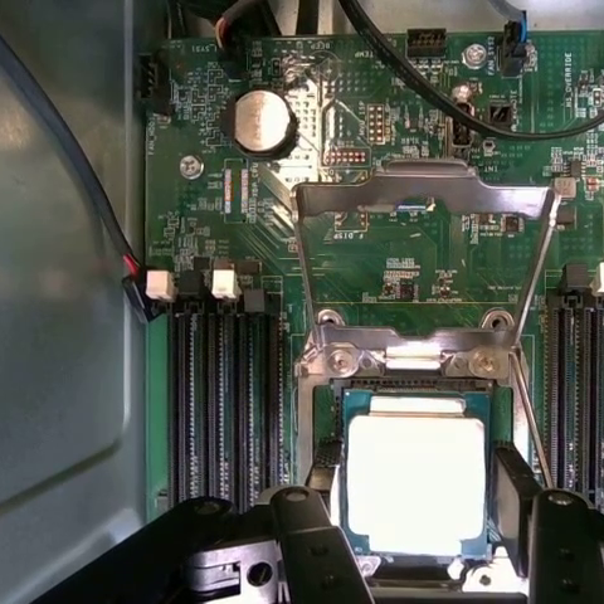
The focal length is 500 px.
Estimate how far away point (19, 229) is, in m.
0.115
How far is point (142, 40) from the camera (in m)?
0.164
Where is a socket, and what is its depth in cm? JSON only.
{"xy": [413, 378], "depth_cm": 15.9}
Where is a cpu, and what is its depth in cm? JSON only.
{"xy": [415, 482], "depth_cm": 15.1}
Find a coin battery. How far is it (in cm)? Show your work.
Position in the image: (261, 121)
Opposite edges: (225, 124), (297, 124)
Size in pixels = 297 - 225 = 72 px
True size ≈ 2.4 cm
Depth = focal length * true size / size in pixels = 500 * 2.4 / 72 = 16.7 cm
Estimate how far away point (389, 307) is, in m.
0.165
